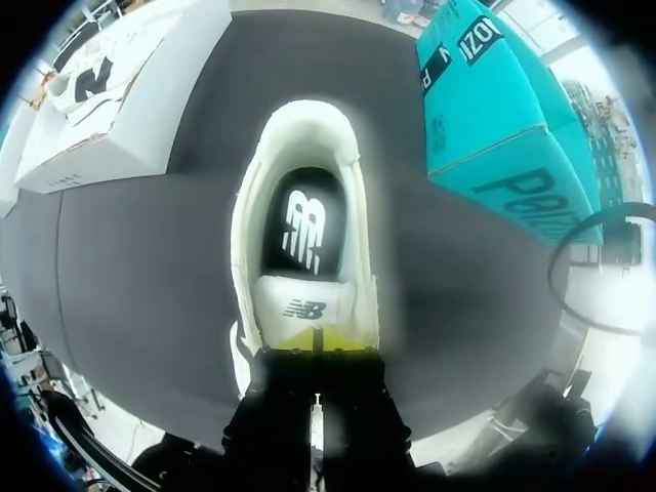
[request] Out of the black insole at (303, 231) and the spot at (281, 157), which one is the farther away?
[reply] The black insole at (303, 231).
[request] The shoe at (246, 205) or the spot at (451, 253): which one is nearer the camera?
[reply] The shoe at (246, 205).
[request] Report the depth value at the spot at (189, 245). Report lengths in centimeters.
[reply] Approx. 18 cm.
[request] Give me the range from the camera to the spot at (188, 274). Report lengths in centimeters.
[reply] Approx. 18 cm.
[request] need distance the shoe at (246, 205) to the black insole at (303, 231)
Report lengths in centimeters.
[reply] Approx. 5 cm.
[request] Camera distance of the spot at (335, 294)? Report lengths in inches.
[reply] Approx. 5 in.
